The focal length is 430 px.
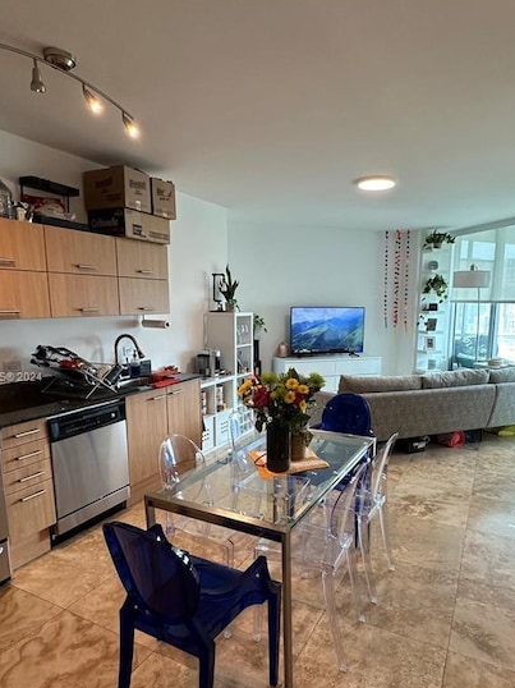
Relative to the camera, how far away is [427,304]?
676 cm

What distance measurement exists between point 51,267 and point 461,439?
14.1ft

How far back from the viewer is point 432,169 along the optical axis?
11.9 ft

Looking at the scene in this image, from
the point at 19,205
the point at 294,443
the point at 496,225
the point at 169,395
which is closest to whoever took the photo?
the point at 294,443

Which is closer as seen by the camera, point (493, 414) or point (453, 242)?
point (493, 414)

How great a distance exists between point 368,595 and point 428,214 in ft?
15.4

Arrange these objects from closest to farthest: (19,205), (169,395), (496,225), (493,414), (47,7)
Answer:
1. (47,7)
2. (19,205)
3. (169,395)
4. (493,414)
5. (496,225)

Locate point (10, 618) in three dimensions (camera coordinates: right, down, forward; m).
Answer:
(-1.26, 1.42, 2.19)

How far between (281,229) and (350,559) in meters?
5.16

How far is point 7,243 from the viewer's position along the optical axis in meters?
2.76

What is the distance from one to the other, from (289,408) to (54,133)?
2452 mm

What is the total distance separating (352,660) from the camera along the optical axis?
1.82 metres

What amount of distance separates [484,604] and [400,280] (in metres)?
5.48

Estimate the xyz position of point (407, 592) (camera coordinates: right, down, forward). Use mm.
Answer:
(842, 1397, 2251)

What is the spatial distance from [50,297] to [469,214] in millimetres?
4964

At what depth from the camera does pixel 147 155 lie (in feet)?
11.1

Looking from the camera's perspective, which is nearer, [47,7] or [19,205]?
[47,7]

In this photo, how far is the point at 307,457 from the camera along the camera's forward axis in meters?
2.25

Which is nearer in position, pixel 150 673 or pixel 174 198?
pixel 150 673

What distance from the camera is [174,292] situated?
4.52 meters

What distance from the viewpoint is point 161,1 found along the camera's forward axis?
1.69 m

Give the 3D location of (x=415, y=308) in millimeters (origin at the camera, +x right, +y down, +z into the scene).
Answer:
(2583, -536, 6854)

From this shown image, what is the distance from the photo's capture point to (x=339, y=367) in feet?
21.9
